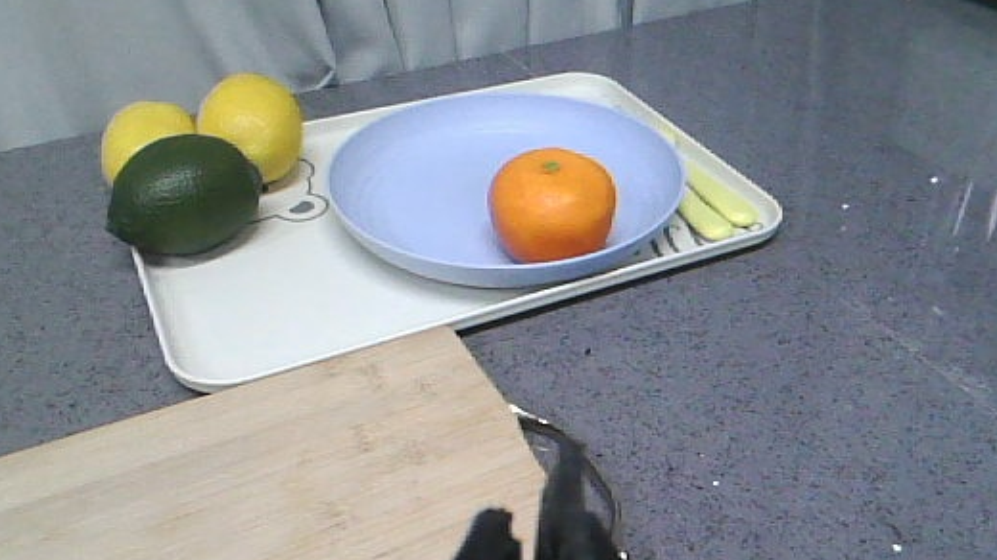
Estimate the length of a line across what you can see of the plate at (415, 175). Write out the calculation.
Actual span: about 21.9 cm
Opposite edges: (330, 189), (683, 189)
Apparent span = 683 - 330 = 353 px
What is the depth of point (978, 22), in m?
0.885
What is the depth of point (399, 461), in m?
0.424
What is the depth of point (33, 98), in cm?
67.0
